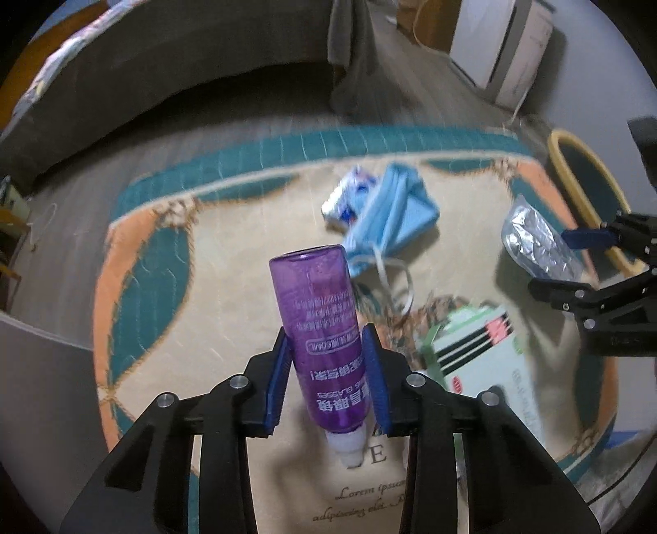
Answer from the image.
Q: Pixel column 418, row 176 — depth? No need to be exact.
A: I'd say 16 cm.
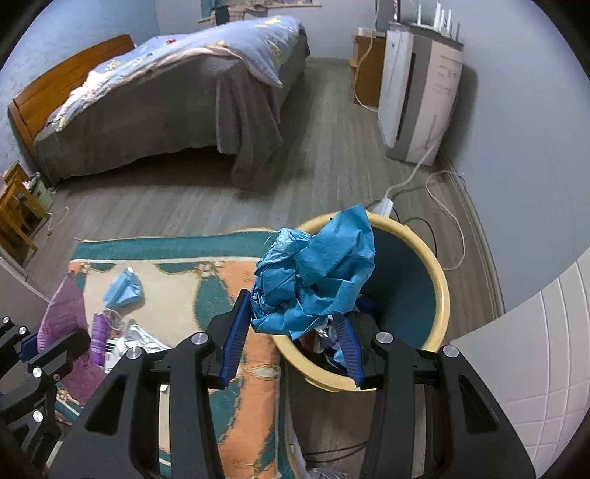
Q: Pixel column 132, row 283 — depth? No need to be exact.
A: I'd say 29 cm.
